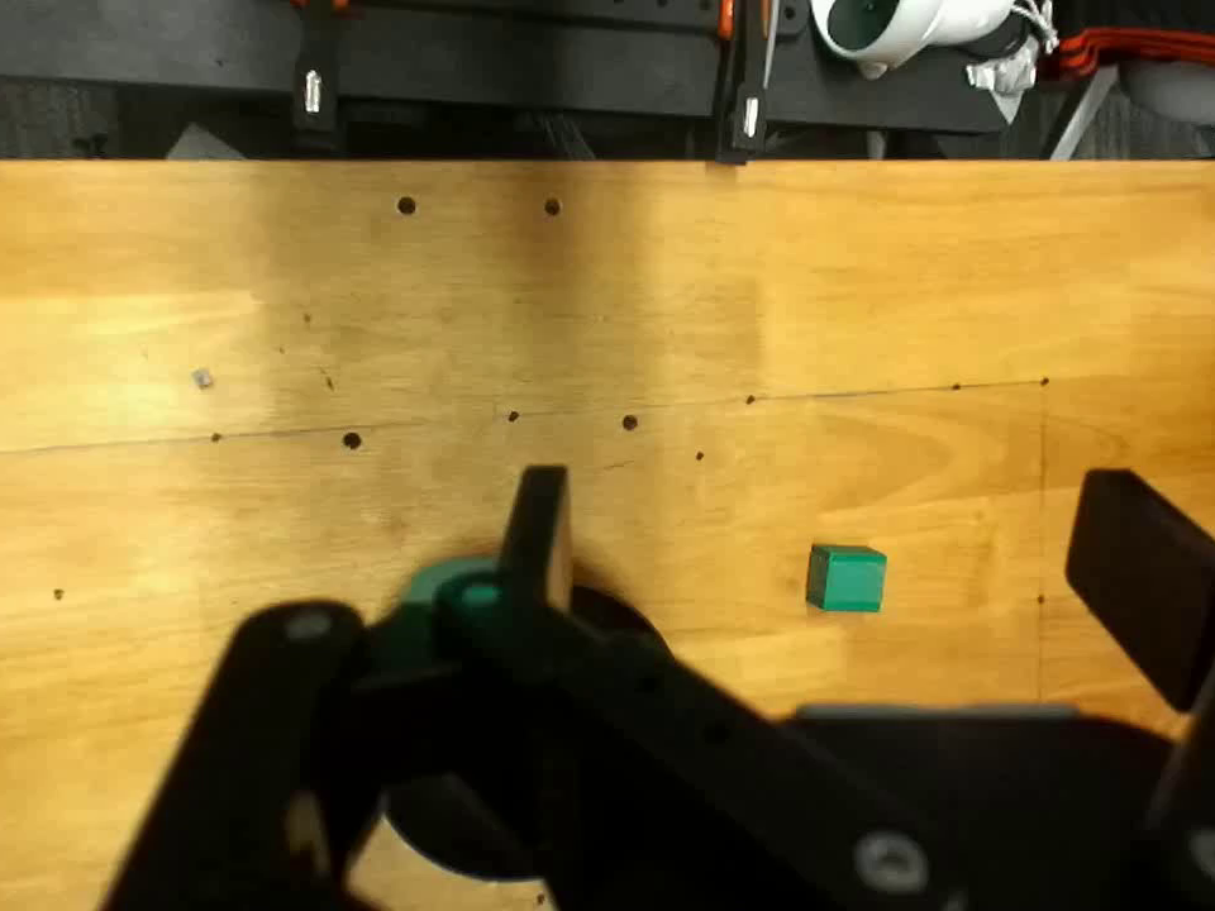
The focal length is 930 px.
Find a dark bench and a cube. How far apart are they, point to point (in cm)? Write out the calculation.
Dark bench: at (553, 63), depth ≈ 57.5 cm
Cube: at (848, 580), depth ≈ 63.1 cm
Difference in the image plane ≈ 38.1 cm
Depth difference = 63.1 - 57.5 = 5.6 cm
Total distance = √(difference in the image plane² + depth difference²) = √(38.1² + 5.6²) = 38.5 cm
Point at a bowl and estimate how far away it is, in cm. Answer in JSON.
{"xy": [460, 828], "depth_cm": 49.9}
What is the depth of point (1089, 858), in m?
0.08
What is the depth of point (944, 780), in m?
0.09
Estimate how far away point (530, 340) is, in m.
0.58
